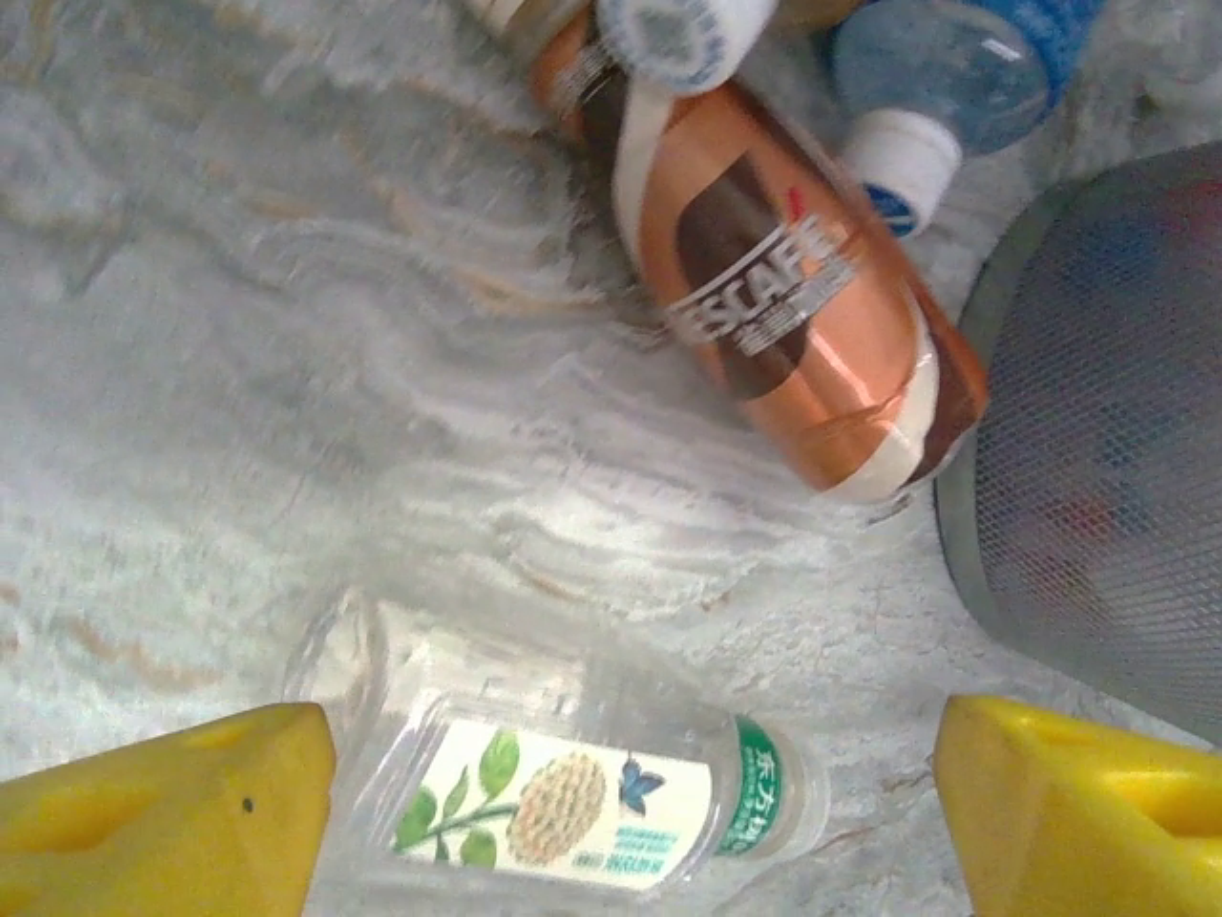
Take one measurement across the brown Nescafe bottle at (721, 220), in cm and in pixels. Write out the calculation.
Physical span ≈ 4.9 cm
Edge pixels: (644, 277), (818, 150)
Span in pixels = sqrt((818 - 644)^2 + (277 - 150)^2) = 215 px
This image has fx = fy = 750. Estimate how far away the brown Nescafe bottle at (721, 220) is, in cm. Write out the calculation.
Distance = focal length * physical span / span in pixels = 750 * 4.9 / 215 = 17.1 cm
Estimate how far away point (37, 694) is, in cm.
15.6
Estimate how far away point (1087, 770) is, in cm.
6.9
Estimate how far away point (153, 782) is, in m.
0.07
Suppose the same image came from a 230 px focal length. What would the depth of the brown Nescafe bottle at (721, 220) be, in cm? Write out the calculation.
Distance = focal length * physical span / span in pixels = 230 * 4.9 / 215 = 5.2 cm
